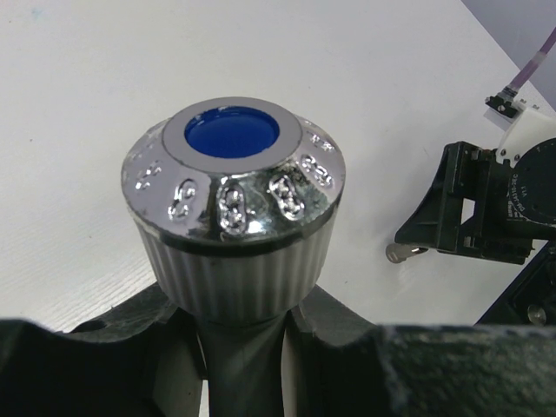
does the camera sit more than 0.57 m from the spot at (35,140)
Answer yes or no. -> No.
